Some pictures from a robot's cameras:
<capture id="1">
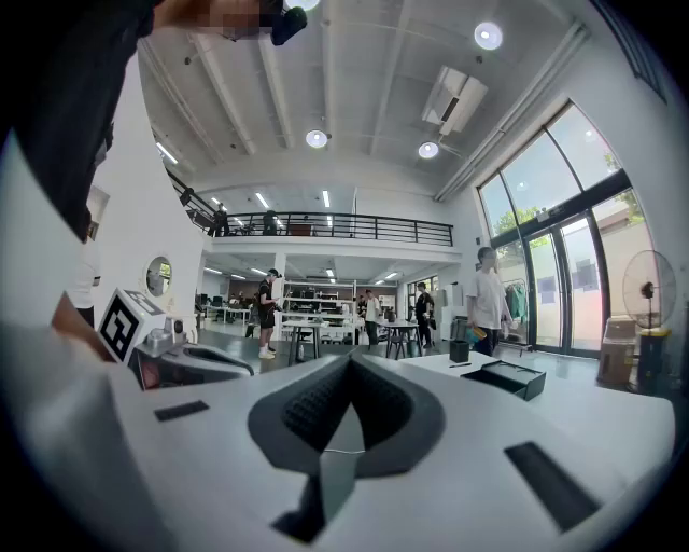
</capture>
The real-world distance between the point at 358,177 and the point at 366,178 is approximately 30 cm.
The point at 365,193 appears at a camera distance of 521 cm.
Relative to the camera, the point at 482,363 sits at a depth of 73 cm.
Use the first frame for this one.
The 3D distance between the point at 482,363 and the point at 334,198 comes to 724 cm.
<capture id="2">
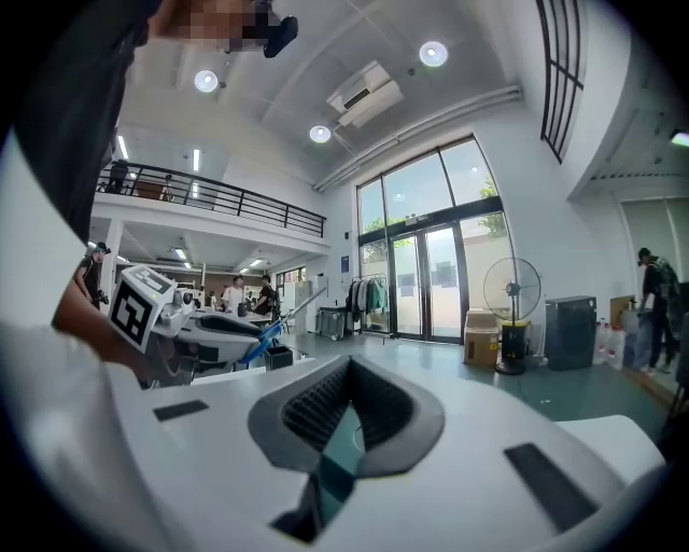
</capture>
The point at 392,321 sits 379 cm from the camera.
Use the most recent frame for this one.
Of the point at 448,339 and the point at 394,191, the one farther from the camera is the point at 394,191.
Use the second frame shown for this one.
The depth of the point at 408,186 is 379 cm.
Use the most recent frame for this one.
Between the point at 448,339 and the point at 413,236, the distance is 242 cm.
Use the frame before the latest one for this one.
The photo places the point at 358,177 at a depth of 512 cm.
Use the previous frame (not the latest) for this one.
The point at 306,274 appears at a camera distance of 700 cm.
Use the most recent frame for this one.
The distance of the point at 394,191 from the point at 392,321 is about 342 cm.
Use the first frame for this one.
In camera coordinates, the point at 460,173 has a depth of 377 cm.
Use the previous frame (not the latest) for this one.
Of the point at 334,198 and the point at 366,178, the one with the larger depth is the point at 334,198.
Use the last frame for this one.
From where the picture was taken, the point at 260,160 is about 387 cm away.
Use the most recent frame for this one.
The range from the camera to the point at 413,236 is 364 cm.
